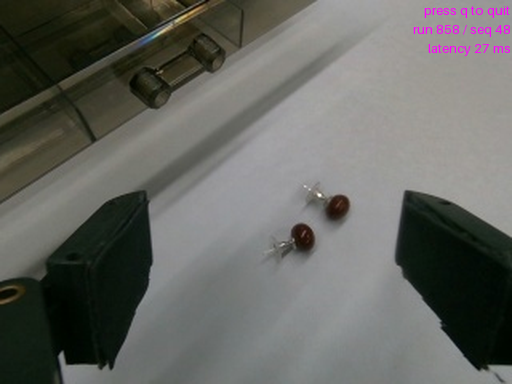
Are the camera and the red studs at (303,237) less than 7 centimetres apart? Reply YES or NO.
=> NO
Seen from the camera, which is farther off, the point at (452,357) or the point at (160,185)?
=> the point at (160,185)
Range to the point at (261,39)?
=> 20.2 centimetres
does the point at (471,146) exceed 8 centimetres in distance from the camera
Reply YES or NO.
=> YES
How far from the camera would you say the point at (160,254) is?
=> 13.6 centimetres
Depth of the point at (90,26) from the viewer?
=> 15.8 centimetres
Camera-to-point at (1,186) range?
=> 10.3 centimetres
